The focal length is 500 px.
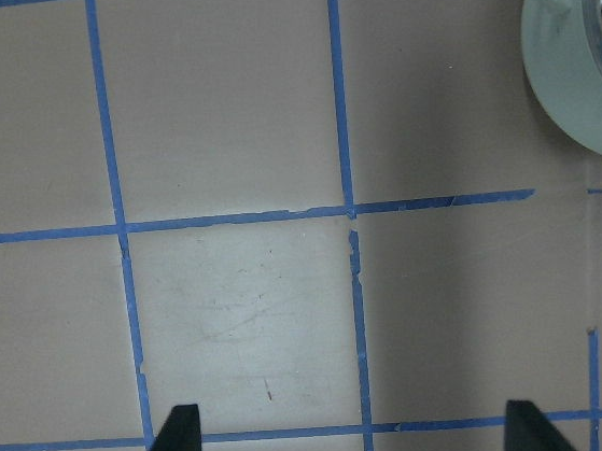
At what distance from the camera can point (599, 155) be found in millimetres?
483

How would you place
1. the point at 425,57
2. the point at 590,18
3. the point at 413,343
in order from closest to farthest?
1. the point at 590,18
2. the point at 425,57
3. the point at 413,343

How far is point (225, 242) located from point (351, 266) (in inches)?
5.16

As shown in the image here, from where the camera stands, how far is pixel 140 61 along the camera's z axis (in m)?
0.497

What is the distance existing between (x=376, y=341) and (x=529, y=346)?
15.7 cm

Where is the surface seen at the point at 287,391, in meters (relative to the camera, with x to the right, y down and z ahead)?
(-0.015, 0.176, 0.528)

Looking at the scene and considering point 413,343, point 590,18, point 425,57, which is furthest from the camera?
point 413,343

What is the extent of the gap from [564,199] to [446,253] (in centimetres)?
12.7

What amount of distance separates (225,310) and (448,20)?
361mm

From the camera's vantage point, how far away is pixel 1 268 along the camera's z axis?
0.529 m

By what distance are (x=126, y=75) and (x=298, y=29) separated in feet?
0.576

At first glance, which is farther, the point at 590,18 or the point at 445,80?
the point at 445,80

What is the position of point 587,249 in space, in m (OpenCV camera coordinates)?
(0.286, 0.024, 0.494)

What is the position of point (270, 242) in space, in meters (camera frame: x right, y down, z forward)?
(-0.031, 0.018, 0.510)

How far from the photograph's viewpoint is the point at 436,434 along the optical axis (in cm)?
52.4

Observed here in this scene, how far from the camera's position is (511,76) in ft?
1.574

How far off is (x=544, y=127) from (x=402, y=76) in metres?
0.147

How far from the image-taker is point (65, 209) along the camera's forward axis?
1.700 feet

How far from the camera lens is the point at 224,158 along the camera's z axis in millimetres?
503

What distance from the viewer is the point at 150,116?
502 mm

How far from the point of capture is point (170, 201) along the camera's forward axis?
1.677ft

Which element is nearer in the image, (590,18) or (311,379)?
(590,18)

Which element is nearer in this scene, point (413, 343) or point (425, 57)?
point (425, 57)
